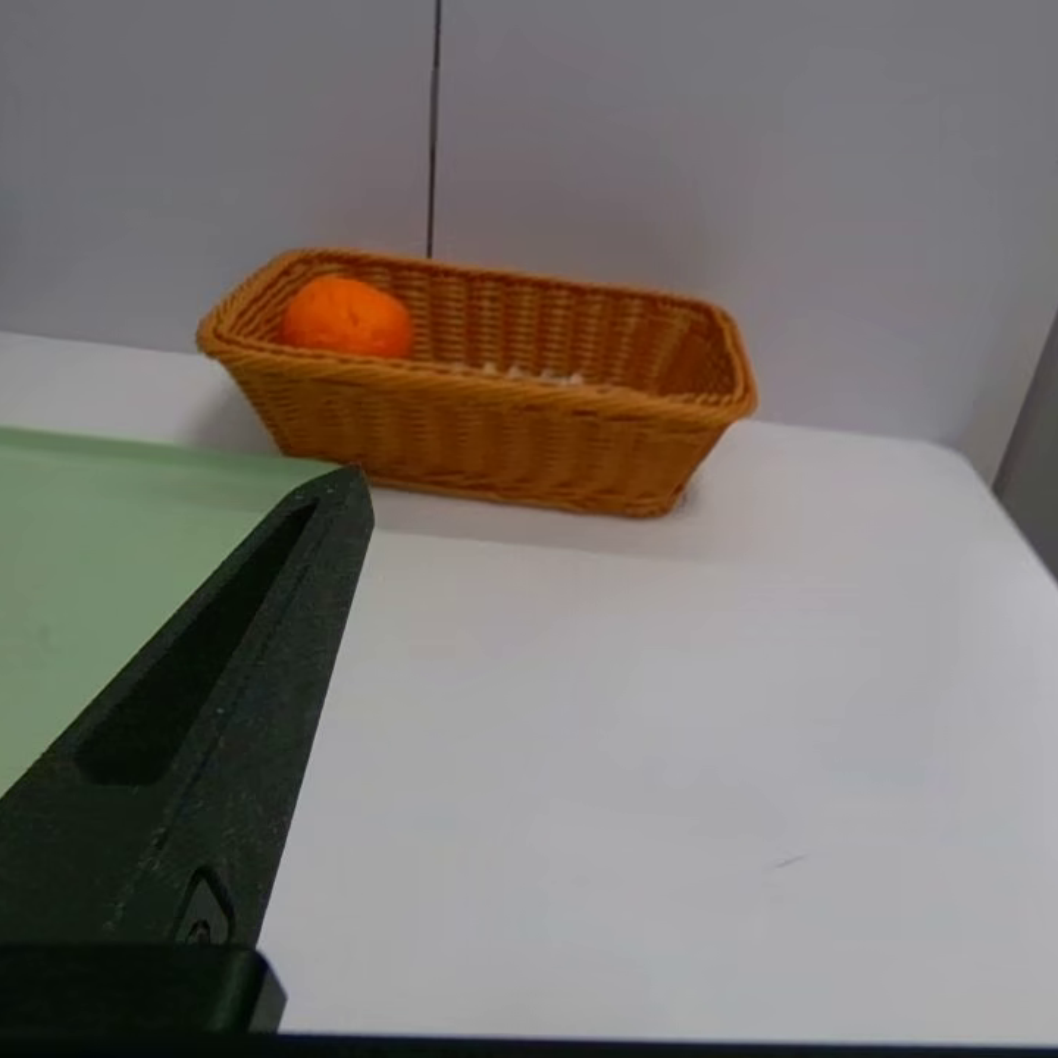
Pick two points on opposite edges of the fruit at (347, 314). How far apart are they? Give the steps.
Actual size ≈ 7.0 cm
Opposite edges: (284, 307), (412, 322)
Size in the image = √((412 - 284)² + (322 - 307)²) = 129 px
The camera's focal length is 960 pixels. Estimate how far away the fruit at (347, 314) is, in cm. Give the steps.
Depth = focal length × actual size / size in the image = 960 × 7.0 / 129 = 52.1 cm
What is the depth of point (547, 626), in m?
0.448
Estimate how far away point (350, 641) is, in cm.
41.5
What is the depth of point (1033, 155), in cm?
61.8
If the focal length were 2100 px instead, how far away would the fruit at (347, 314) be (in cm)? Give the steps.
Depth = focal length × actual size / size in the image = 2100 × 7.0 / 129 = 114.0 cm
